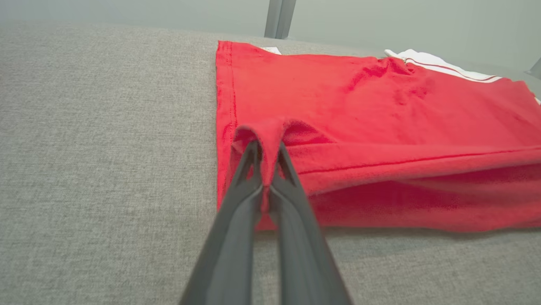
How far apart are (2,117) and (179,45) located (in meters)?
0.187

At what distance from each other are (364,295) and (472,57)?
1031 millimetres

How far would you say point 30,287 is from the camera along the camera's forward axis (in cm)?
11.8

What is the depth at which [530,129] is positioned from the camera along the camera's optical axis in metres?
0.284

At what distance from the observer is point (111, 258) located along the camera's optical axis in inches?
5.23

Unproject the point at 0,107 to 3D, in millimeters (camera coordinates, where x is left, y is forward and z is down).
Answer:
(211, 181, -34)

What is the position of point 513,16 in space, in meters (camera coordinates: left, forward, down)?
(-0.765, 0.764, -0.425)

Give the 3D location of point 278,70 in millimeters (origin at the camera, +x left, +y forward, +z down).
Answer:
(-10, 282, -92)

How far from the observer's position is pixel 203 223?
15.4 cm

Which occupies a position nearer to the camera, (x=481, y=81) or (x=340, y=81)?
(x=340, y=81)

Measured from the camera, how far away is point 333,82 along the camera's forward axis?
0.911 ft

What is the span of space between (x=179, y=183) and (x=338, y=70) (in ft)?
0.741

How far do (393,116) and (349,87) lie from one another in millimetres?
55

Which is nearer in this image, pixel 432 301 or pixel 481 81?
pixel 432 301

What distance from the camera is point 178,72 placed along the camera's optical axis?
0.252 metres

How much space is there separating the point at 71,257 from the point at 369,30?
2.730 feet

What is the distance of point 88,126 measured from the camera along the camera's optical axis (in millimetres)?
184

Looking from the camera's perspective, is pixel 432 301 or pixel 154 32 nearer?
pixel 432 301

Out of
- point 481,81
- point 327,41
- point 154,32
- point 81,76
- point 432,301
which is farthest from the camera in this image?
point 327,41

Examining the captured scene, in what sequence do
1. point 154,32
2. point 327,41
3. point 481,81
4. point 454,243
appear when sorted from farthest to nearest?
point 327,41
point 481,81
point 154,32
point 454,243

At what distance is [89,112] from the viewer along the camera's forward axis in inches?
7.60

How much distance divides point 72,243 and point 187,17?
624 millimetres

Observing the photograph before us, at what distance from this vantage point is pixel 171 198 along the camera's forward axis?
160 millimetres
